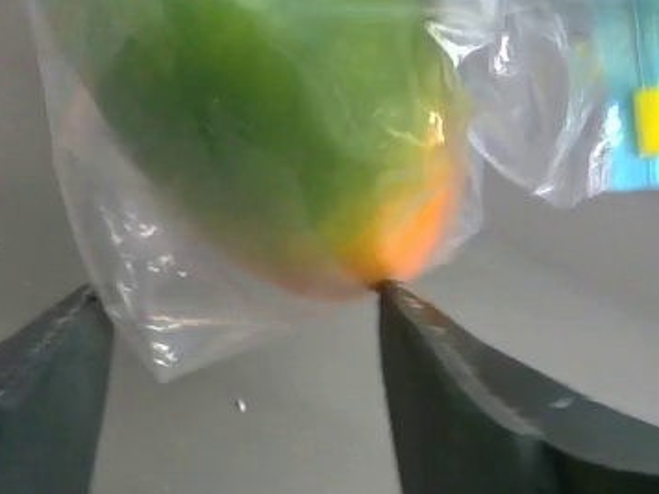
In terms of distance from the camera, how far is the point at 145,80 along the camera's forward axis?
11.7 centimetres

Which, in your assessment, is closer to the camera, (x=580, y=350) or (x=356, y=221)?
(x=356, y=221)

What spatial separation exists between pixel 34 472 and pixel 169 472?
12.7cm

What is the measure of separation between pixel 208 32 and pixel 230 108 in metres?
0.013

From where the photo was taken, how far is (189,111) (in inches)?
4.70

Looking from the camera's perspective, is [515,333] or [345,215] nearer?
[345,215]

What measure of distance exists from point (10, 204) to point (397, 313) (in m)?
0.166

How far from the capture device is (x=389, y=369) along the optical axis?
0.449 ft

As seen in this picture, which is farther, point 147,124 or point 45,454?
point 147,124

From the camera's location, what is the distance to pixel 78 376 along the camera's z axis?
114 millimetres

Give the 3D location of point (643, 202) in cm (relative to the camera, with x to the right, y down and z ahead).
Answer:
(13.8, -2.0, 34.0)

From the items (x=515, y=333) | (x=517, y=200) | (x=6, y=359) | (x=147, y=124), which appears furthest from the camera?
(x=517, y=200)

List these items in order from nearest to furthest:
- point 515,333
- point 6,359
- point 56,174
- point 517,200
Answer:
point 6,359 → point 56,174 → point 515,333 → point 517,200

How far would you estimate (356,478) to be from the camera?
0.232 meters

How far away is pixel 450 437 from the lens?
0.097 m

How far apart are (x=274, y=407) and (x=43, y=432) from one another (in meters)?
0.143

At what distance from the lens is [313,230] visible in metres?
0.132

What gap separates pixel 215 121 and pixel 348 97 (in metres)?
0.023

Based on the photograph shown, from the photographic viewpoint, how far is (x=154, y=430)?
21.8 centimetres

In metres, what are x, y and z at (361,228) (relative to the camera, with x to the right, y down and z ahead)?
(0.006, -0.003, 0.134)

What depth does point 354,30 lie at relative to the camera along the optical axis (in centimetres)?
11.6

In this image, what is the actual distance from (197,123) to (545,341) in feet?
0.654

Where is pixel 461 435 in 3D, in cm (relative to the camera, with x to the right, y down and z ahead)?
(1.6, 2.3, 9.3)
